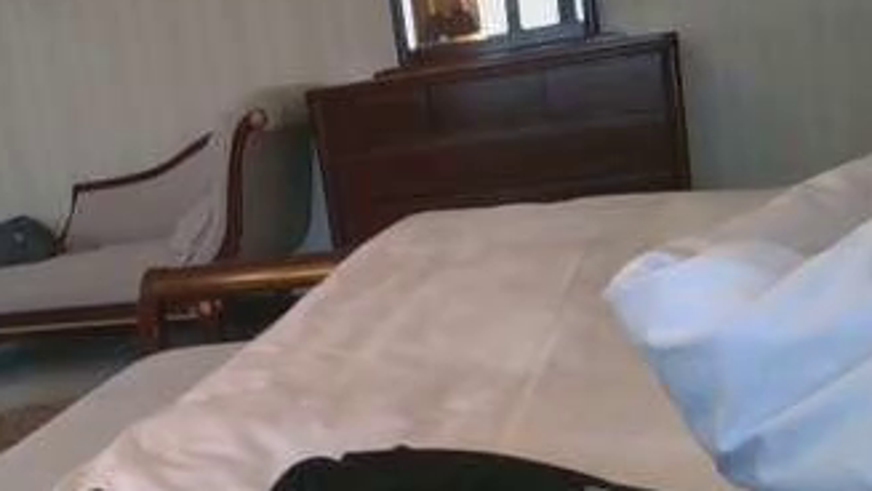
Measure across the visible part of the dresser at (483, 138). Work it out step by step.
Real size: about 107.1 cm
Opposite edges: (325, 165), (680, 105)
Size in pixels = sqrt((680 - 325)^2 + (165 - 105)^2) = 360 px
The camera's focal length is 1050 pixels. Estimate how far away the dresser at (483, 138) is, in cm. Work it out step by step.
Distance from the camera = focal length * real size / size in pixels = 1050 * 107.1 / 360 = 312.4 cm
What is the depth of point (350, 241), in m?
3.402
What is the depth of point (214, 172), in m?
3.355
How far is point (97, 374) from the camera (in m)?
3.576
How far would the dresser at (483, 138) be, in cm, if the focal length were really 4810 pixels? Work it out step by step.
Distance from the camera = focal length * real size / size in pixels = 4810 * 107.1 / 360 = 1431.0 cm
